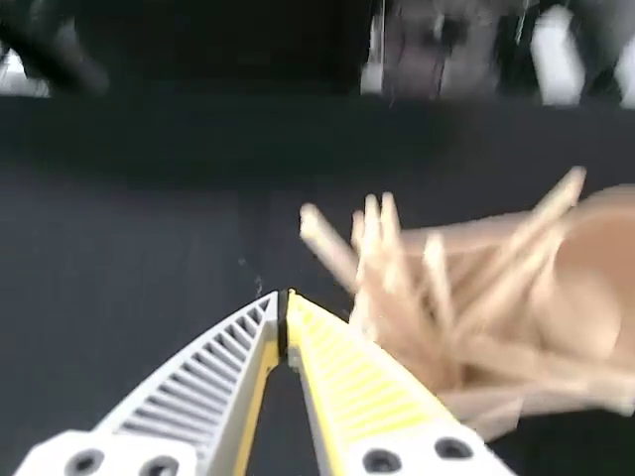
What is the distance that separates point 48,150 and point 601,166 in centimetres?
46.5

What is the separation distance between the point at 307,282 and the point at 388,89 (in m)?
0.188

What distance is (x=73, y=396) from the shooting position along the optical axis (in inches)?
13.02

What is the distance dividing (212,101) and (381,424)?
1.208 ft

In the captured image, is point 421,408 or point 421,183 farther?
point 421,183

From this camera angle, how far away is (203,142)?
0.390m

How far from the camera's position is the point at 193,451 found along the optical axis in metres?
0.071

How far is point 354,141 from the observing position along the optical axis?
383 mm

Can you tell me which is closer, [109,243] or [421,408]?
[421,408]

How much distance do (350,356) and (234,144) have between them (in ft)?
1.018

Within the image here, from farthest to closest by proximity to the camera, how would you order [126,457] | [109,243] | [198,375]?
[109,243], [198,375], [126,457]

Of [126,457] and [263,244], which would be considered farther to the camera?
[263,244]

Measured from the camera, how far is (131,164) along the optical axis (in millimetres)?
388

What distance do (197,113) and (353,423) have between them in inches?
14.25

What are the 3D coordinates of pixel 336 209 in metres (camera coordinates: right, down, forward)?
(0.024, -0.018, 0.363)

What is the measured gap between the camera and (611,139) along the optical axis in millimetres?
371

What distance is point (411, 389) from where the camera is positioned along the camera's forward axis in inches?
3.66

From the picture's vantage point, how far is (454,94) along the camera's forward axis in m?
0.393

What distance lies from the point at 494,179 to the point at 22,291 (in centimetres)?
38.5

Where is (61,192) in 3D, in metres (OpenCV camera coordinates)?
(-0.208, -0.033, 0.383)

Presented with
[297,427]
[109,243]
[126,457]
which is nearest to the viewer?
[126,457]

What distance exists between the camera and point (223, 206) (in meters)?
0.369

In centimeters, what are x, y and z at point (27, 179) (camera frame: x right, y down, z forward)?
(-24.0, -4.5, 38.9)
